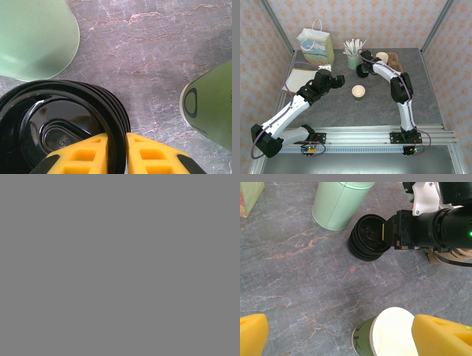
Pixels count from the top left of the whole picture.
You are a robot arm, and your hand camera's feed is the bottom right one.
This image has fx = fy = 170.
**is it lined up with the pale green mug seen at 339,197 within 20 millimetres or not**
no

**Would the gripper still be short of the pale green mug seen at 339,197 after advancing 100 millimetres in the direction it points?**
yes

